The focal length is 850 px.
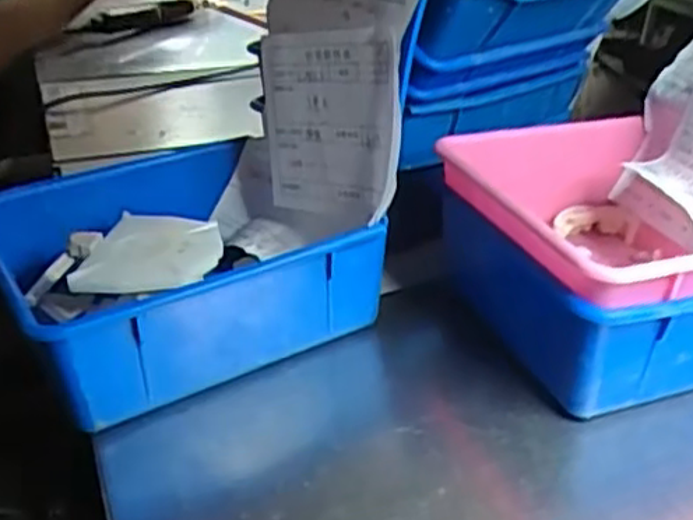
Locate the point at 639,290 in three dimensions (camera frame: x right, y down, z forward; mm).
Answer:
(119, 12, 343)

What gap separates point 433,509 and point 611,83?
0.539m

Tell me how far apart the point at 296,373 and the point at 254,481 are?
2.71 inches

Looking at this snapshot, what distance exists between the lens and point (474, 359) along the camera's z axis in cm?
42.6

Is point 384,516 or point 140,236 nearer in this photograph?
point 384,516

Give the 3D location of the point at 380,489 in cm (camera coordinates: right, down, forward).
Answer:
(1.4, 9.3, 35.0)

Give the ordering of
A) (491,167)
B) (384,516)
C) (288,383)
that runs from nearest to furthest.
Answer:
(384,516)
(288,383)
(491,167)

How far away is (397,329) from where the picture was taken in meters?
0.467

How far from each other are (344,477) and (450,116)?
0.759 feet

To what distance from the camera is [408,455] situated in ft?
1.205

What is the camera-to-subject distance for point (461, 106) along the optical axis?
0.504 metres

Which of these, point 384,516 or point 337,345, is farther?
point 337,345

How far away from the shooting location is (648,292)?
0.345m

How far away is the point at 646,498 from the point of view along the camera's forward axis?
347mm

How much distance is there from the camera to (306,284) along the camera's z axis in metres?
0.410

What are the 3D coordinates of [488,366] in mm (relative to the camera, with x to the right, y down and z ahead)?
(70, 53, 418)

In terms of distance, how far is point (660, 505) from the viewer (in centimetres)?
34.4

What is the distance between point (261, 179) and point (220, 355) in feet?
0.459

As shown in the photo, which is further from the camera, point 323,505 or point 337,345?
point 337,345

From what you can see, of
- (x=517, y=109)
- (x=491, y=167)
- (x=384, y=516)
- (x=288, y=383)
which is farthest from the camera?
(x=517, y=109)

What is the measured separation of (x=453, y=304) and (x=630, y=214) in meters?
0.124

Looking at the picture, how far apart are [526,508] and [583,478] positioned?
32 mm

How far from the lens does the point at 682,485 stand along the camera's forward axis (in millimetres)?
354
